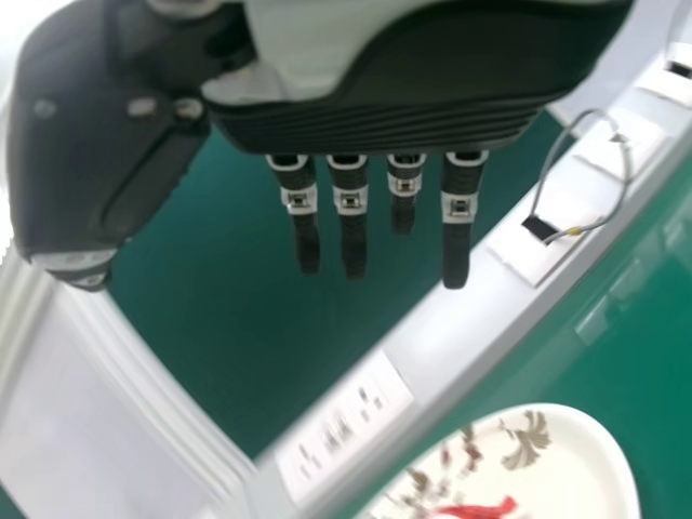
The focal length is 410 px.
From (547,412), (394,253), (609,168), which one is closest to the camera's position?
(547,412)

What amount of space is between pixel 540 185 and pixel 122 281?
573mm

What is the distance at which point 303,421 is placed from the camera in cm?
53.2

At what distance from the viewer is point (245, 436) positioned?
1.798ft

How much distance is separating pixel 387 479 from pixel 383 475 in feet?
0.057

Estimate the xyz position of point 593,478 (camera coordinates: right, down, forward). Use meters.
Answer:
(0.115, 0.112, 0.174)

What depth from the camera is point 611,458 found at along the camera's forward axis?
16.2 cm

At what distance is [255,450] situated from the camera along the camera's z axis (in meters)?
0.550

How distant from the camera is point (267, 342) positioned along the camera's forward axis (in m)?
0.533

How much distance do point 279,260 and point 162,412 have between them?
306 mm

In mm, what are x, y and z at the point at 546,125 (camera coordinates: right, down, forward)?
(231, -174, 486)

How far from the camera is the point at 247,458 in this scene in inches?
21.75

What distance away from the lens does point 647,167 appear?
1.226ft

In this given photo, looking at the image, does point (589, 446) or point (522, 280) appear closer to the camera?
point (589, 446)

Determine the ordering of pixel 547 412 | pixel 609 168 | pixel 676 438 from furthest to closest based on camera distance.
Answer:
pixel 609 168
pixel 547 412
pixel 676 438

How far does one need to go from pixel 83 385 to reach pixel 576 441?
68.7cm

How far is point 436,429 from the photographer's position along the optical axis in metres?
0.410

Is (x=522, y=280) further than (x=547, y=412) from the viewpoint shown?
Yes

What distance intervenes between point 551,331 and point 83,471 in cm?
78.0

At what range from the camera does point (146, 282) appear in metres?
0.535

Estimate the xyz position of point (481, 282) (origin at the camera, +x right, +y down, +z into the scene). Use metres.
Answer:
(0.132, 0.027, 0.464)

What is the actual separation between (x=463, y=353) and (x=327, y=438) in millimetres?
202
